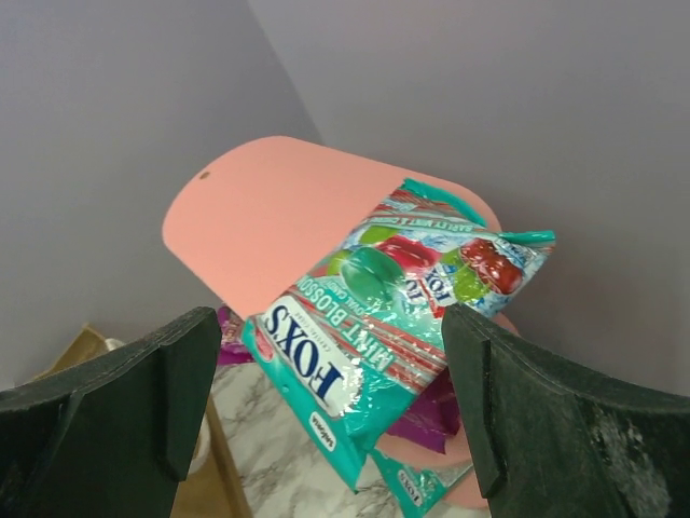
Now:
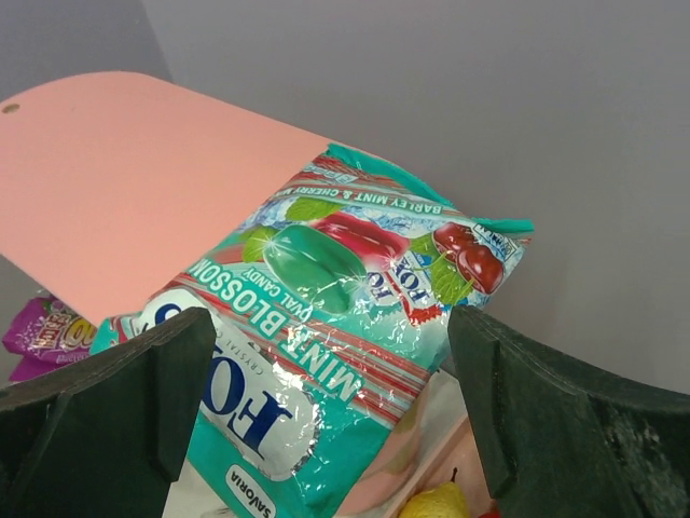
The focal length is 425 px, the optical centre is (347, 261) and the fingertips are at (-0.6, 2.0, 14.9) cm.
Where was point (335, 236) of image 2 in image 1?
[390, 254]
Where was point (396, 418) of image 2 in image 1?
[418, 386]
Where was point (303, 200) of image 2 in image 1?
[373, 227]
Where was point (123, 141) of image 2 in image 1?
[267, 190]
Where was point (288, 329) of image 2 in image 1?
[348, 321]
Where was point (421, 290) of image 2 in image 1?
[444, 292]
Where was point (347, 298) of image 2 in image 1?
[390, 299]
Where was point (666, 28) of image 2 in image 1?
out of view
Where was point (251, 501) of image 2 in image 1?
[323, 435]
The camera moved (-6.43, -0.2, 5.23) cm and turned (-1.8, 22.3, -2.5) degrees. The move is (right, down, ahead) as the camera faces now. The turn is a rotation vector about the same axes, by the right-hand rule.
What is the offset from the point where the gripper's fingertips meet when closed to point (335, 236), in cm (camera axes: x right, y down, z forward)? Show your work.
In image 1: (390, 254)
Lens distortion: small
Without the rotation = (390, 254) rotated by (1.8, -22.3, 2.5) degrees = (222, 238)
Disparity in x = 222 - 335 = -113 px
Pixels from centre = 222 - 347 = -125 px
Depth = (focal length * move right - pixels from centre * move ahead) / disparity = (425 * (-6.43) - (-125) * 5.23) / (-113) = (-2732.75 - (-653.75)) / (-113) = -2079 / (-113) = 18.4 cm
Right of the camera = (x - centre x) * depth / focal length = (335 - 347) * 18.4 / 425 = -0.5 cm
Down from the camera = (y - centre y) * depth / focal length = (236 - 261) * 18.4 / 425 = -1.1 cm
From the fingertips = (right, down, depth) - fingertips = (-0.5, -1.1, 18.4) - (-0.6, 2.0, 14.9) = (0.1, -3.1, 3.5) cm
Between the fingers? no
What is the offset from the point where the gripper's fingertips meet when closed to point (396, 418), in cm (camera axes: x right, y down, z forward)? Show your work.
In image 1: (418, 386)
Lens distortion: small
Without the rotation = (418, 386) rotated by (1.8, -22.3, 2.5) degrees = (245, 372)
Disparity in x = 245 - 396 = -151 px
Pixels from centre = 245 - 347 = -102 px
Depth = (focal length * move right - pixels from centre * move ahead) / disparity = (425 * (-6.43) - (-102) * 5.23) / (-151) = (-2732.75 - (-533.46)) / (-151) = -2199.29 / (-151) = 14.6 cm
Right of the camera = (x - centre x) * depth / focal length = (396 - 347) * 14.6 / 425 = 1.7 cm
Down from the camera = (y - centre y) * depth / focal length = (418 - 261) * 14.6 / 425 = 5.4 cm
From the fingertips = (right, down, depth) - fingertips = (1.7, 5.4, 14.6) - (-0.6, 2.0, 14.9) = (2.3, 3.4, -0.3) cm
Between the fingers? no
